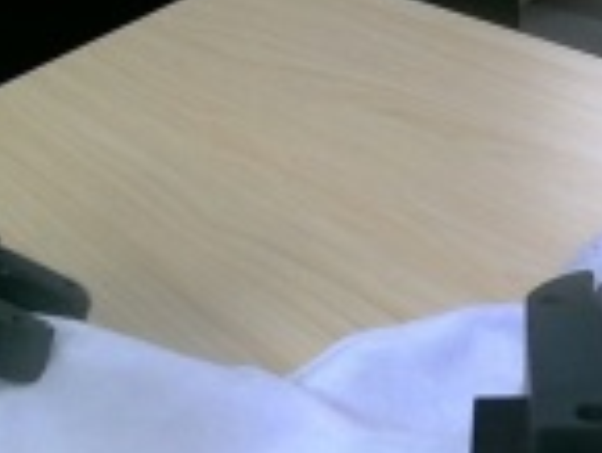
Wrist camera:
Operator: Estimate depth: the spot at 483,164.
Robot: About 471mm
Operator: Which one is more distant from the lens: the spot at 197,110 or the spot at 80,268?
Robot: The spot at 197,110
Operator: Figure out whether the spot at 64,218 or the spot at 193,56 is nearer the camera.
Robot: The spot at 64,218
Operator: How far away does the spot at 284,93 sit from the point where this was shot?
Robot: About 582mm
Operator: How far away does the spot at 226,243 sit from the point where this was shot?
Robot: About 475mm
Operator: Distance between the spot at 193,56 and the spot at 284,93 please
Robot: About 98mm
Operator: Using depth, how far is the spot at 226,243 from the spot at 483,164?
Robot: About 137mm
